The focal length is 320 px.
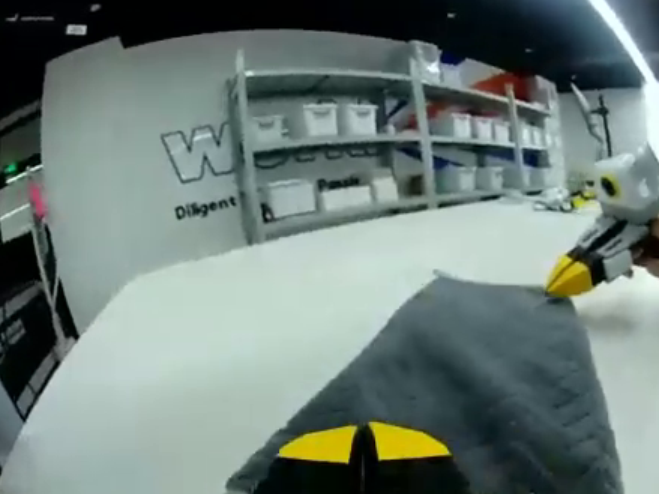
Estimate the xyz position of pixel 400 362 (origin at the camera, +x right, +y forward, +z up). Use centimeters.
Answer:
(5.0, 21.4, -8.2)

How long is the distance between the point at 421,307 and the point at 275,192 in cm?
220.8

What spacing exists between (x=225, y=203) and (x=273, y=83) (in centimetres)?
107.1

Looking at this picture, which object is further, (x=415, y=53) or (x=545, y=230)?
(x=415, y=53)

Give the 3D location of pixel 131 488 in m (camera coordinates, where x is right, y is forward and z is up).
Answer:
(-0.139, 0.134, -0.152)

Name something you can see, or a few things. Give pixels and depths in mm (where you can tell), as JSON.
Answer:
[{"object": "towel", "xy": [502, 376], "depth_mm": 174}, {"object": "shelves", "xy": [379, 140]}]

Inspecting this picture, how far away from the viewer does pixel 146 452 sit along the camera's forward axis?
0.561 ft

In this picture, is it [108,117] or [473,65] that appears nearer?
[108,117]

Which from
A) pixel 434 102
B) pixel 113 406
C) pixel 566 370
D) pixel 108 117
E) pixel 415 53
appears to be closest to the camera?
pixel 566 370

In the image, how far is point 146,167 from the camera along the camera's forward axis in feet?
7.44

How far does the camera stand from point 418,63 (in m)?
2.57

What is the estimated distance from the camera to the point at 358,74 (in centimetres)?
233.4

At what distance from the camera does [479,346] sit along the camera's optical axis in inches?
8.52

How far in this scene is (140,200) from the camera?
2.28 meters

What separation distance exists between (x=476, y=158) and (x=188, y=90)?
3.48 metres

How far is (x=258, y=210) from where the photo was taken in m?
2.15

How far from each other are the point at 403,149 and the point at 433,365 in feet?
10.89

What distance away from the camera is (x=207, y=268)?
80.3 cm
